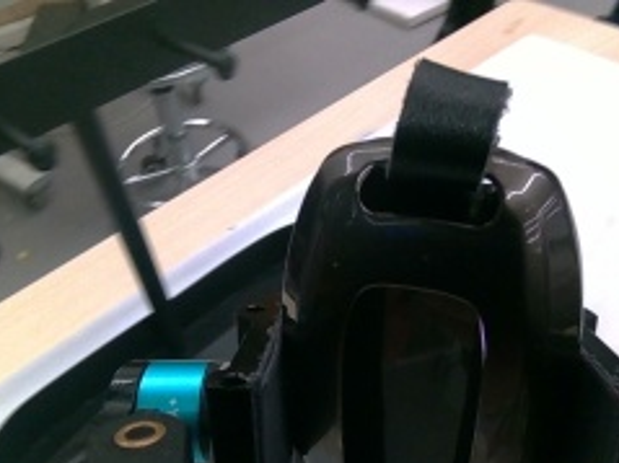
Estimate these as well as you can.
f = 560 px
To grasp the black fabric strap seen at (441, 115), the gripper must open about 1.2 cm.
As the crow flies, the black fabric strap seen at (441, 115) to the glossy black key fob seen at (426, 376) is 3.7 cm.
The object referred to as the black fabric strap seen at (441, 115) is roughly 1.9 cm long.
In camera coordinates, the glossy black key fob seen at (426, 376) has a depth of 8.4 cm.
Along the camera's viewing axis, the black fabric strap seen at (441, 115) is 7.1 cm out.
